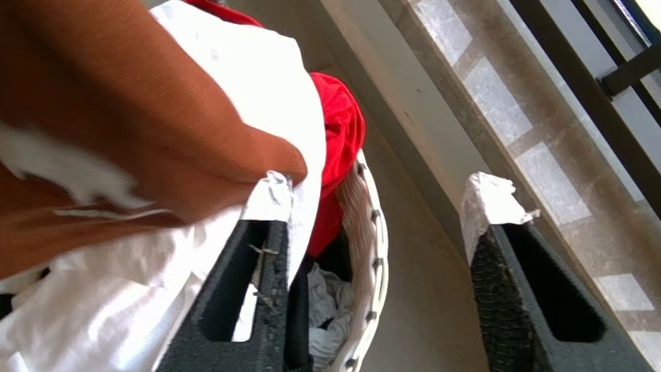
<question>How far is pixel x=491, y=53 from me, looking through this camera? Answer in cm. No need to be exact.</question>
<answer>about 50 centimeters</answer>
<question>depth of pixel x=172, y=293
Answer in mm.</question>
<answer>about 361 millimeters</answer>
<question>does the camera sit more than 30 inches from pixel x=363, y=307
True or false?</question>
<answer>false</answer>
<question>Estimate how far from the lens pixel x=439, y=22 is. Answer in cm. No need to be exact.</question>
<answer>about 51 centimeters</answer>
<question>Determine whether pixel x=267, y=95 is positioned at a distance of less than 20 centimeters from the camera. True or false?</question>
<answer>false</answer>
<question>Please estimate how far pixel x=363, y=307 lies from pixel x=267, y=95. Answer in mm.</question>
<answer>about 190 millimeters</answer>
